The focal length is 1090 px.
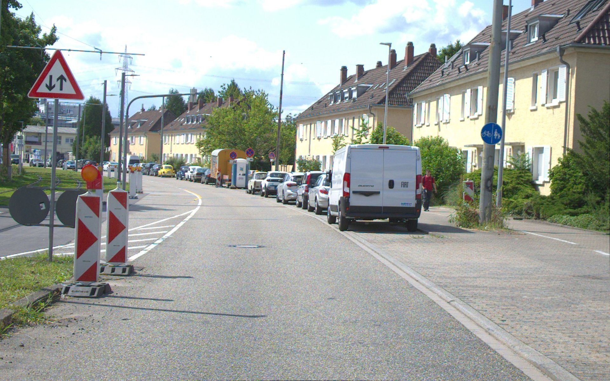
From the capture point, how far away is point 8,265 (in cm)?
1537

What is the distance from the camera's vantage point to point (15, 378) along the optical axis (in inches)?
309

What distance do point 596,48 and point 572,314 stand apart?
1087 inches

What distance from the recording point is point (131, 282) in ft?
48.9

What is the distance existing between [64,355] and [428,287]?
6903 millimetres

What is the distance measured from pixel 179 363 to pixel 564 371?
2997 mm

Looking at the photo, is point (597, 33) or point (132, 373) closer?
point (132, 373)

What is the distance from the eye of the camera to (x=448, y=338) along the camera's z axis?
33.1ft

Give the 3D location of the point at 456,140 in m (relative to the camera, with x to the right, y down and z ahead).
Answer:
(8.00, -2.41, 56.83)

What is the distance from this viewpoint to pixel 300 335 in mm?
10153

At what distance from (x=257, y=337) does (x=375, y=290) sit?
14.6ft

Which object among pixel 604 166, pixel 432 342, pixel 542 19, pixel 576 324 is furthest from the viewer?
pixel 542 19

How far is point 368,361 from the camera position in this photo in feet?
29.1

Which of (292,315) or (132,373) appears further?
(292,315)

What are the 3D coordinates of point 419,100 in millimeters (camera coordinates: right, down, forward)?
(8180, -6025, 76609)

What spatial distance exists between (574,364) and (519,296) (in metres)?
5.30

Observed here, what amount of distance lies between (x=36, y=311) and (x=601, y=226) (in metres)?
21.8

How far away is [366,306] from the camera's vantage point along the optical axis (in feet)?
40.8

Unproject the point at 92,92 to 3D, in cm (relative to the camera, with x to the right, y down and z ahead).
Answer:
(-316, -140, 1636)

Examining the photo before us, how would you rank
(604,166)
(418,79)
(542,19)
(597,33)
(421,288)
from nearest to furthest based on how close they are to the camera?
(421,288) → (604,166) → (597,33) → (542,19) → (418,79)

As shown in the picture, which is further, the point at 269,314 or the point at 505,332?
the point at 269,314

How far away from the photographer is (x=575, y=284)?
1577cm

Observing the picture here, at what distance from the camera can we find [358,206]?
1070 inches
